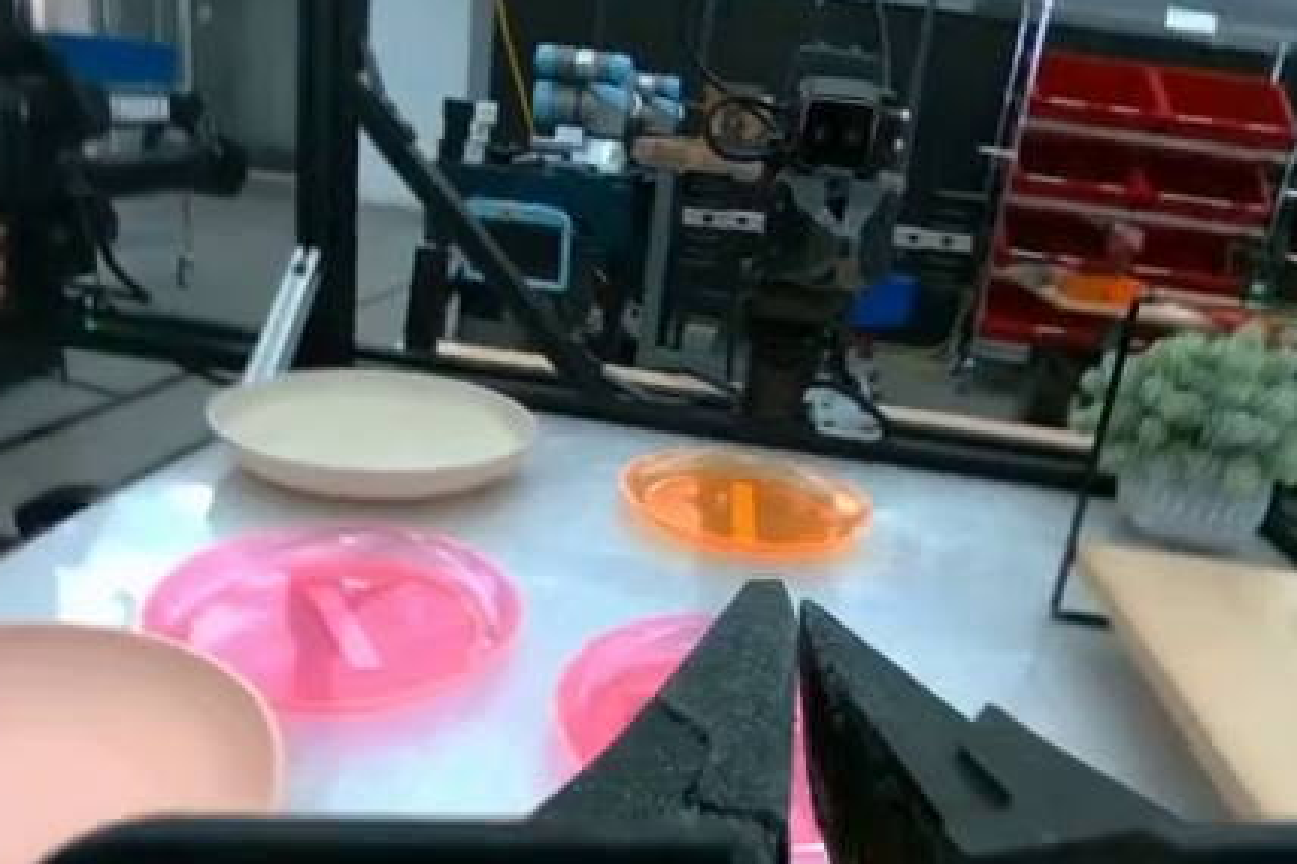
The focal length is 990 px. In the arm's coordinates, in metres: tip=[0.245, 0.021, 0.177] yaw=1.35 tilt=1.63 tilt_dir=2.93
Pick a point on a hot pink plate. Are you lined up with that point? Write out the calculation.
Hot pink plate: at (353, 613)
Going straight down, the gripper lands: below the image
Offset right in the image ≈ -0.139 m
Offset up in the image ≈ 0.297 m
Image right, in the arm's axes = (cos(yaw), sin(yaw)) = (cos(1.35), sin(1.35)) = (0.219, 0.976)
Image up, in the arm's axes = (-sin(yaw), cos(yaw)) = (-0.976, 0.219)
Move = offset right × image right + offset up × image up = -0.139 × (0.219, 0.976) + 0.297 × (-0.976, 0.219) = (-0.320, -0.071) m
Target = tip + move = (0.245, 0.021) + (-0.320, -0.071) = (-0.075, -0.050) m
Distance to move = √((-0.320)² + (-0.071)²) = 0.328 m
Lined up (within 0.02 m)? 0.328 ≥ 0.02, so no
